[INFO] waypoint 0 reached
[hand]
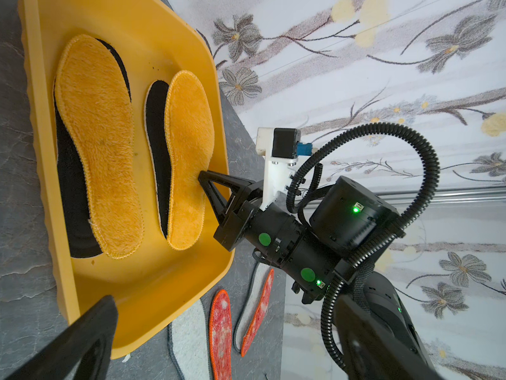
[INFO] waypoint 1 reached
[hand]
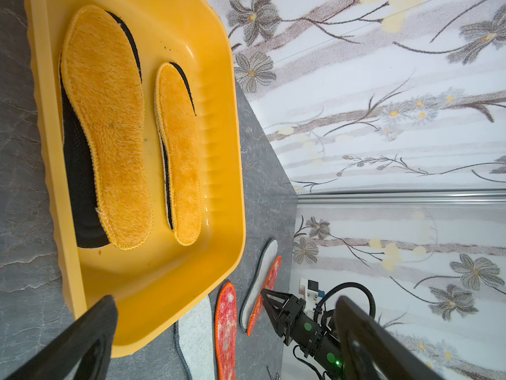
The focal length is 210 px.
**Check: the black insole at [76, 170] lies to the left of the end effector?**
yes

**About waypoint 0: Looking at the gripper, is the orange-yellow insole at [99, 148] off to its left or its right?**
left

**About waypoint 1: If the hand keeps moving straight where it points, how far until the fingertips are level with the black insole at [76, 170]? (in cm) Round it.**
12 centimeters

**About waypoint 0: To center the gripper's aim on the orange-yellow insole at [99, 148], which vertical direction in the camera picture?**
up

